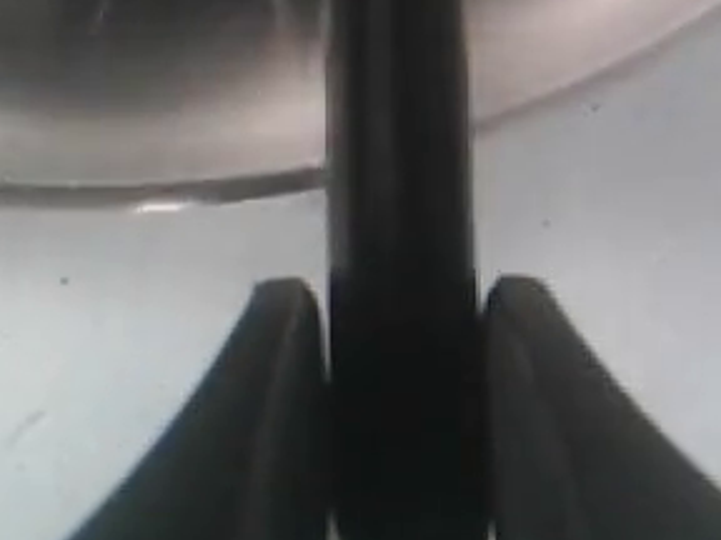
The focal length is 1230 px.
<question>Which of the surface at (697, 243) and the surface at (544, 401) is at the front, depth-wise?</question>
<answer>The surface at (544, 401).</answer>
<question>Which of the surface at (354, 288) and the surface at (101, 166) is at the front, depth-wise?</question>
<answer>The surface at (354, 288).</answer>
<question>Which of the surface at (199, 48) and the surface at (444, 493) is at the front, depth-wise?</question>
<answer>The surface at (444, 493).</answer>
